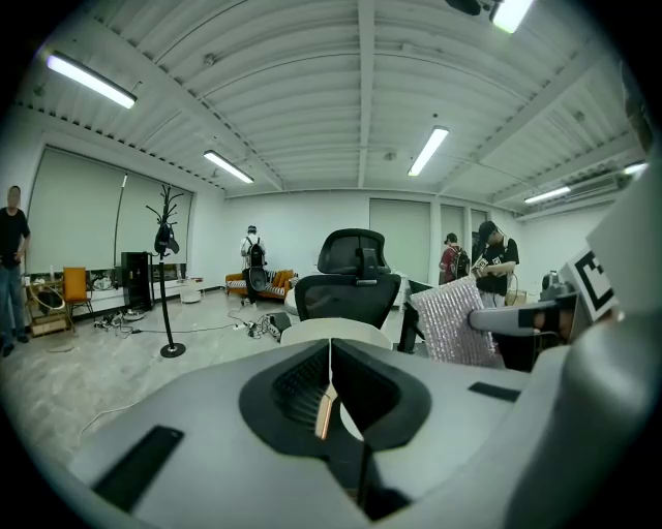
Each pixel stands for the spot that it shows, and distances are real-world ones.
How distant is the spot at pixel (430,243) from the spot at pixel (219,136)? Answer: Best guess: 4.64 meters.
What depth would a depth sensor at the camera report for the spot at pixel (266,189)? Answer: It's about 3.61 meters away.
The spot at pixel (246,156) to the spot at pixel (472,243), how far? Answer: approx 5.41 meters
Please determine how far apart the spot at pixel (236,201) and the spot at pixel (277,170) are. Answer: Around 1.73 meters.
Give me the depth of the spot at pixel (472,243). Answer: It's 3.25 meters away.
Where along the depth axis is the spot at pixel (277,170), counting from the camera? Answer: Somewhere near 2.99 meters.
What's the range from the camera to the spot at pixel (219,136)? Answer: About 1.54 meters.
